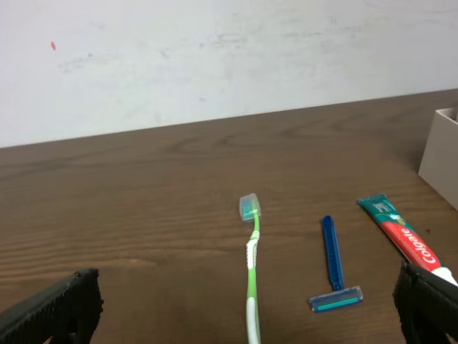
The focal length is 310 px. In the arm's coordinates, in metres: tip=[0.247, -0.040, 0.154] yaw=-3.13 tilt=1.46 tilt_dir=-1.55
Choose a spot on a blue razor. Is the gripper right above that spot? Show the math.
Blue razor: pixel (344, 297)
Where the gripper would land: below the image
Error right in the image ≈ 0.081 m
Error up in the image ≈ 0.106 m
Image right, in the arm's axes = (cos(yaw), sin(yaw)) = (cos(-3.13), sin(-3.13)) = (-1.000, -0.012)
Image up, in the arm's axes = (-sin(yaw), cos(yaw)) = (0.012, -1.000)
Move = error right · image right + error up · image up = 0.081 · (-1.000, -0.012) + 0.106 · (0.012, -1.000) = (-0.080, -0.107) m
New position = tip + move = (0.247, -0.040) + (-0.080, -0.107) = (0.167, -0.147) m
Length of the move = √((-0.080)² + (-0.107)²) = 0.134 m
Lined up (within 0.02 m)? 0.134 ≥ 0.02, so no
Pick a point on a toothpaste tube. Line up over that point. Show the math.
Toothpaste tube: pixel (376, 204)
Where the gripper would land: below the image
Error right in the image ≈ 0.146 m
Error up in the image ≈ 0.215 m
Image right, in the arm's axes = (cos(yaw), sin(yaw)) = (cos(-3.13), sin(-3.13)) = (-1.000, -0.012)
Image up, in the arm's axes = (-sin(yaw), cos(yaw)) = (0.012, -1.000)
Move = error right · image right + error up · image up = 0.146 · (-1.000, -0.012) + 0.215 · (0.012, -1.000) = (-0.143, -0.217) m
New position = tip + move = (0.247, -0.040) + (-0.143, -0.217) = (0.104, -0.257) m
Length of the move = √((-0.143)² + (-0.217)²) = 0.260 m
Lined up before the move (within 0.02 m)? 0.260 ≥ 0.02, so no
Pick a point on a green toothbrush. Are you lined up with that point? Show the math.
Green toothbrush: pixel (249, 201)
Where the gripper would land: below the image
Error right in the image ≈ 0.002 m
Error up in the image ≈ 0.237 m
Image right, in the arm's axes = (cos(yaw), sin(yaw)) = (cos(-3.13), sin(-3.13)) = (-1.000, -0.012)
Image up, in the arm's axes = (-sin(yaw), cos(yaw)) = (0.012, -1.000)
Move = error right · image right + error up · image up = 0.002 · (-1.000, -0.012) + 0.237 · (0.012, -1.000) = (0.001, -0.237) m
New position = tip + move = (0.247, -0.040) + (0.001, -0.237) = (0.248, -0.277) m
Length of the move = √(0.001² + (-0.237)²) = 0.237 m
Lined up (within 0.02 m)? 0.237 ≥ 0.02, so no
